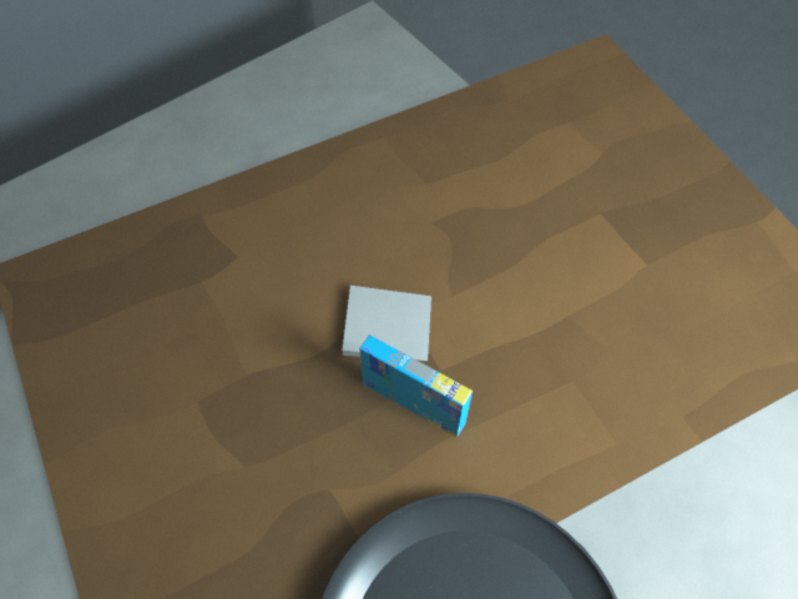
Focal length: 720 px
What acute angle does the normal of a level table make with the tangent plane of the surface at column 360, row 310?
82°.
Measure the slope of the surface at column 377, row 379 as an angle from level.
90°.
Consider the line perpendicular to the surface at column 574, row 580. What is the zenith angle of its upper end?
27°.
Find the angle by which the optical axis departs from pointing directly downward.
30°.
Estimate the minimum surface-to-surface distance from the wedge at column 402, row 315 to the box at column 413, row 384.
0.5in.
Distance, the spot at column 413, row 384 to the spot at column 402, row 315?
4.0in.
